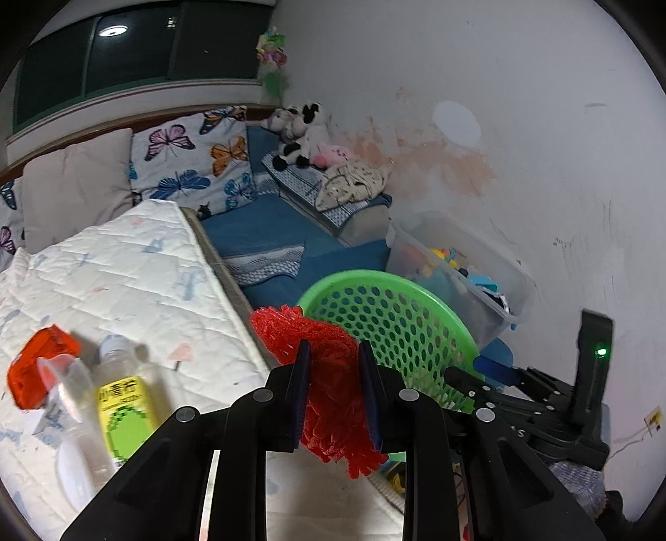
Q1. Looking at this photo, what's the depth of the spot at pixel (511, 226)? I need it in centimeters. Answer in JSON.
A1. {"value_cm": 67.3}

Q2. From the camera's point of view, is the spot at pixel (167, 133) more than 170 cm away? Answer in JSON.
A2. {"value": false}

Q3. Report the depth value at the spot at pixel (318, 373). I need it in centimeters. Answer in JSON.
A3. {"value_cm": 11.2}

